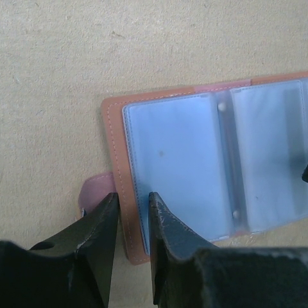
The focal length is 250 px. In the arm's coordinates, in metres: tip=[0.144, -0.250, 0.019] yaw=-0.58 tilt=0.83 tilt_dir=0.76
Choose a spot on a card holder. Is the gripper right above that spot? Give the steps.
Card holder: pixel (220, 160)
Where the gripper would land: (132, 198)
Offset right in the image: about 0.056 m
Offset up in the image: about 0.022 m
Image right, in the arm's axes = (cos(yaw), sin(yaw)) = (cos(-0.58), sin(-0.58)) = (0.836, -0.548)
Image up, in the arm's axes = (-sin(yaw), cos(yaw)) = (0.548, 0.836)
Move = offset right * image right + offset up * image up = 0.056 * (0.836, -0.548) + 0.022 * (0.548, 0.836) = (0.059, -0.012) m
Goal = tip + move = (0.144, -0.250) + (0.059, -0.012) = (0.203, -0.262) m
Distance to move = sqrt(0.059^2 + (-0.012)^2) = 0.060 m
Lined up (within 0.02 m)? 0.060 >= 0.02, so no
